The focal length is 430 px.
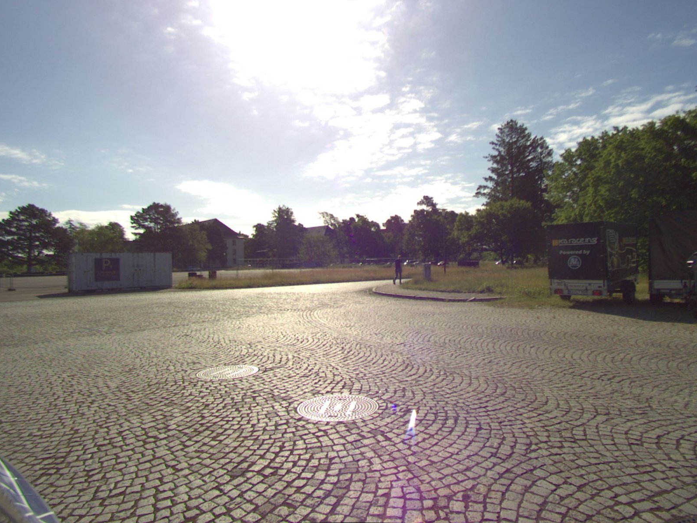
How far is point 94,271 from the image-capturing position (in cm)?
2869

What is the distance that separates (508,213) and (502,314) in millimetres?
62597

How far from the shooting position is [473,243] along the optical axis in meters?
72.8

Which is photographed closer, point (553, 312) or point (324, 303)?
point (553, 312)

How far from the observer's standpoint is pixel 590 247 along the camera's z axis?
11.9 meters

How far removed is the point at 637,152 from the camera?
26.6 meters

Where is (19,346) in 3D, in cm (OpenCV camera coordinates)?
(-586, 147, 785)

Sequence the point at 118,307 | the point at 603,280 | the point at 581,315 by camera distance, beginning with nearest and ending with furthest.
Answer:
the point at 581,315, the point at 603,280, the point at 118,307

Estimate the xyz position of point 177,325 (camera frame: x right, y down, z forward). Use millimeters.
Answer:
(-4023, 1467, 10324)

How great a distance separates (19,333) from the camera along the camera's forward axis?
9.60 metres

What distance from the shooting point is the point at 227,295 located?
65.6 ft

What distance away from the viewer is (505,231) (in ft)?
228

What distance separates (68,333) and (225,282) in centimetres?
2221

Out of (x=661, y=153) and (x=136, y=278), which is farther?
(x=136, y=278)

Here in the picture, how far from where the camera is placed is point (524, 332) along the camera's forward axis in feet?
25.7

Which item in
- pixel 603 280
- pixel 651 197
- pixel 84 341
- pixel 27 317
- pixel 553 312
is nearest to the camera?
pixel 84 341

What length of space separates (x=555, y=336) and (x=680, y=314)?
391 cm

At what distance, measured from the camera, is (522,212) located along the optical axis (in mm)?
68410

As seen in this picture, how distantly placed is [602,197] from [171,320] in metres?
28.2

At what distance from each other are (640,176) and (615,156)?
2750 millimetres

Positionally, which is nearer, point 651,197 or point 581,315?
point 581,315

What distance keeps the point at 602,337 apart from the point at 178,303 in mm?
13970

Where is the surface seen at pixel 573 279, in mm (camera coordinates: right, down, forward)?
(6437, 505, 12352)
